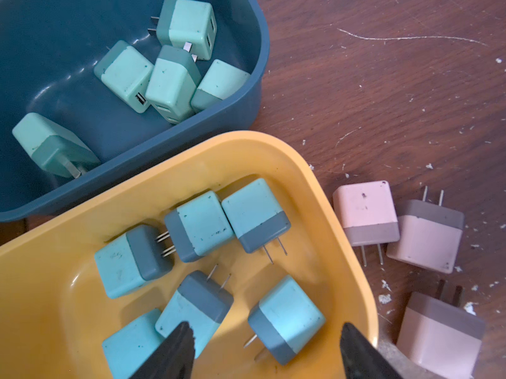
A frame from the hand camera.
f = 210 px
right of the claw: the pale blue block at <286, 305>? Answer yes or no.
yes
How much reach is still needed along the approach axis to get level with the yellow tray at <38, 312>?
5.5cm
Quick check: fingertips to the teal-blue plug at <257, 217>, along the approach axis, how far?
8.0cm
Where does the teal-blue plug at <257, 217> sit laterally compared with the fingertips?
0.4cm to the left
What lateral offset separates the yellow tray from the gripper's fingertips?
18.3cm to the left
